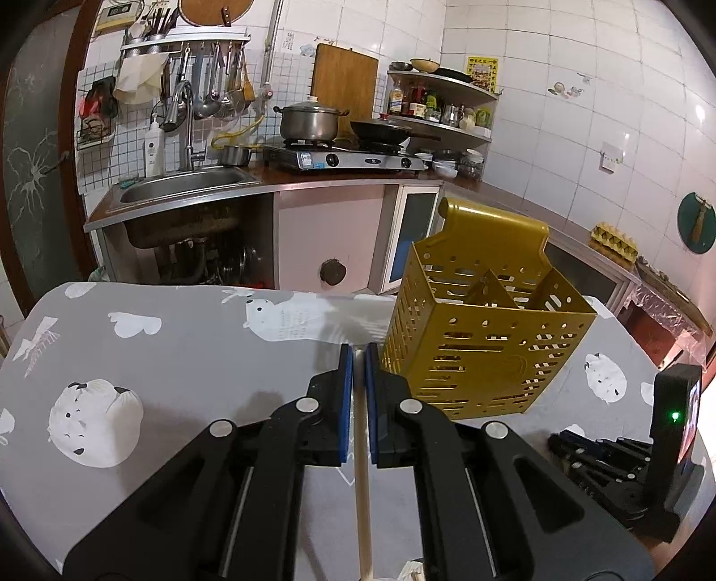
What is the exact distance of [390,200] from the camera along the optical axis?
1.215 metres

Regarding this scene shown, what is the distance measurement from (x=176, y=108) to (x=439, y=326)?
103.0cm

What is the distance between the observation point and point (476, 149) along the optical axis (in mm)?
1635

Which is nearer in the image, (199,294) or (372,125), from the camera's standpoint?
(199,294)

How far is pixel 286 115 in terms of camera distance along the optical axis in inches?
37.20

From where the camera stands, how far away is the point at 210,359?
0.746ft

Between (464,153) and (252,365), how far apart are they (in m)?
1.913

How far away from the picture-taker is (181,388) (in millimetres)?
194

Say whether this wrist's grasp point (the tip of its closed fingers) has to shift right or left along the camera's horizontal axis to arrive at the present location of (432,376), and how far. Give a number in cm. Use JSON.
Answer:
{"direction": "right", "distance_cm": 5.2}

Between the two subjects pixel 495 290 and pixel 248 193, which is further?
pixel 248 193

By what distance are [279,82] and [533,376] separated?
1490 mm

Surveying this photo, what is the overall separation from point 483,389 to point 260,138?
140.1 cm

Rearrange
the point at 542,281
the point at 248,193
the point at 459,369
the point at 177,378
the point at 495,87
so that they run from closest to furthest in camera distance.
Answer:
the point at 459,369 → the point at 177,378 → the point at 542,281 → the point at 248,193 → the point at 495,87

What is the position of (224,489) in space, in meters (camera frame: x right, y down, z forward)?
(-0.028, 0.044, 0.042)

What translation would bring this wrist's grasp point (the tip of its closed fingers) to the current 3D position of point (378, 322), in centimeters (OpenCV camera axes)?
(2.3, 0.7, 17.3)

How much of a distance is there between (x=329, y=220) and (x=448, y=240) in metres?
0.918

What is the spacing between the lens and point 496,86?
133.4 centimetres

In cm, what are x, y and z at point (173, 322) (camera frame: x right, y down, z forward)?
(-20.2, 4.2, 25.4)

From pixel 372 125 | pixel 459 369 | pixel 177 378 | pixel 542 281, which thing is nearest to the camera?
pixel 459 369

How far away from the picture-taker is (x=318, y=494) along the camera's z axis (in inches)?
5.81

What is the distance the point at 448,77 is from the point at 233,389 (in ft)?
5.964

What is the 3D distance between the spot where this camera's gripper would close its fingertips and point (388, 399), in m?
0.056

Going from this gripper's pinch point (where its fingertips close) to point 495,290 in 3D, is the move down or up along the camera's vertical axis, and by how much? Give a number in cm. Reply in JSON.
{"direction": "up", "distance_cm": 3.0}

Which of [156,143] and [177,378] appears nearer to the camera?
[177,378]

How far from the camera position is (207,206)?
0.769 metres

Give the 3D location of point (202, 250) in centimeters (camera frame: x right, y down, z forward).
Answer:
(-60.9, -13.3, 96.3)

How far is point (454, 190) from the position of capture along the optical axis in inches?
51.05
